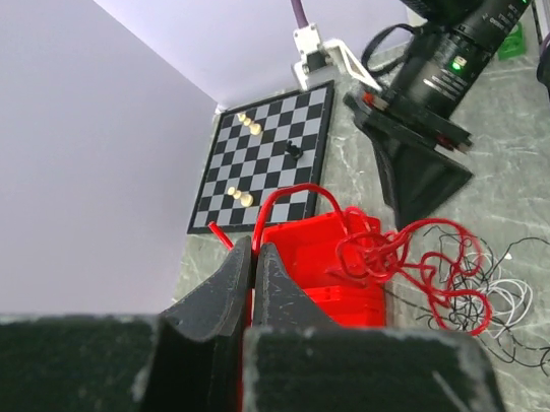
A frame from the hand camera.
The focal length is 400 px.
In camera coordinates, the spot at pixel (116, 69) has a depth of 81.3 centimetres.
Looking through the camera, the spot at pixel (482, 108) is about 59.5 centimetres away.
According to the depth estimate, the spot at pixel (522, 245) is 49.2 centimetres from the camera.
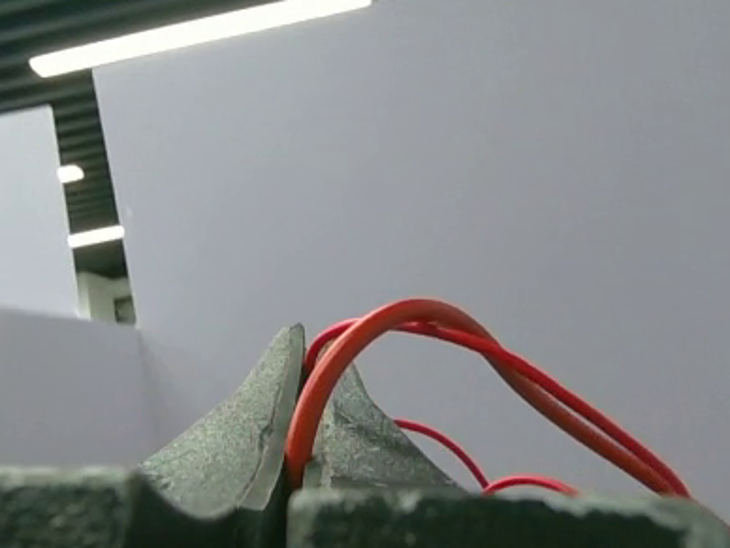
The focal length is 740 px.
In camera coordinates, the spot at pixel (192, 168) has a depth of 84.6 centimetres.
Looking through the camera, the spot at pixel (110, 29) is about 241.4 centimetres away.
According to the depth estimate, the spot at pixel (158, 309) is 83.1 centimetres from the camera.
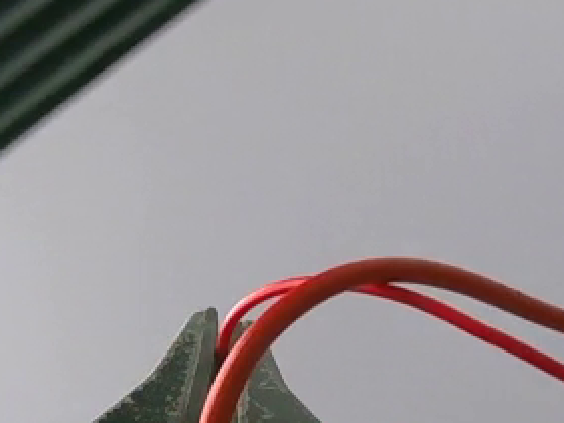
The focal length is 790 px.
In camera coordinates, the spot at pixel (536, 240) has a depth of 78.3 centimetres.
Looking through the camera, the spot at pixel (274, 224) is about 78.9 centimetres away.
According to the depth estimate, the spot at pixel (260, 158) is 81.9 centimetres from the camera.
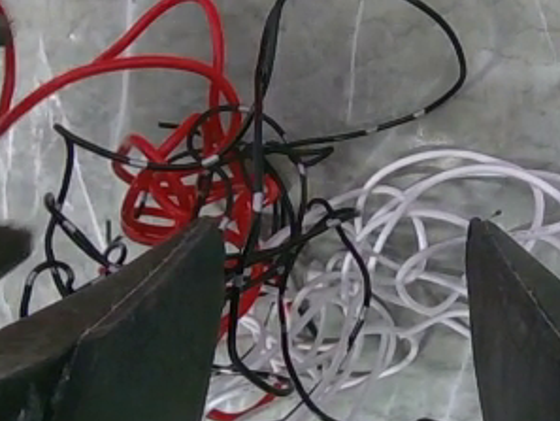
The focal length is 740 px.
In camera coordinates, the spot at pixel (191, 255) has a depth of 12.3 centimetres.
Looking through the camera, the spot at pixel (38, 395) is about 7.1 centimetres away.
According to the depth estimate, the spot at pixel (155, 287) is 10.6 centimetres from the camera.
